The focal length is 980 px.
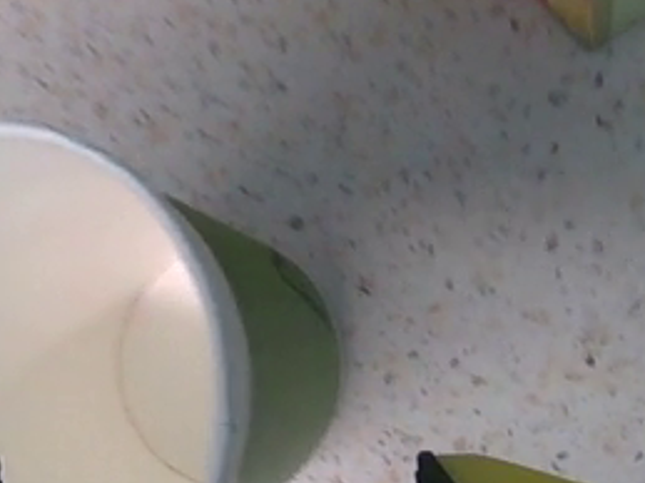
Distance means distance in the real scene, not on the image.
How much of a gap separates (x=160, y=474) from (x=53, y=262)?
0.069 m

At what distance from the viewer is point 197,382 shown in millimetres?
259

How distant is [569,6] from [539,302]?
0.224ft

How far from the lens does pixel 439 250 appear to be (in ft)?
0.801

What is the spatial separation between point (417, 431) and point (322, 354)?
36 mm

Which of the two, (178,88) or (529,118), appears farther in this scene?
(178,88)

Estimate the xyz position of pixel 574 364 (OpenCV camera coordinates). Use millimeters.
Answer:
(56, 27, 234)

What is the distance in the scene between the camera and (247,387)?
0.148 meters

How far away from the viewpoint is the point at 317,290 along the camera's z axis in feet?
0.826

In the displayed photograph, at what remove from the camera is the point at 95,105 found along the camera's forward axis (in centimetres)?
27.6

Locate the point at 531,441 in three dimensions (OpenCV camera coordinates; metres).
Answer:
(0.047, 0.045, 0.235)

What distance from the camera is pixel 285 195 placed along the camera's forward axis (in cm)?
25.7

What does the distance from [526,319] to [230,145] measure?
8.8 cm

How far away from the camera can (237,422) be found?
0.144m

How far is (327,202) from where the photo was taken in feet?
0.831

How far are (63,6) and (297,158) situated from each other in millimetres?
89

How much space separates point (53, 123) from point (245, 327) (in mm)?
150

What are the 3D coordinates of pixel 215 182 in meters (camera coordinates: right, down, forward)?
(-0.029, -0.016, 0.263)

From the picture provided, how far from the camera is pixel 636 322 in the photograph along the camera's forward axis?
0.230 meters
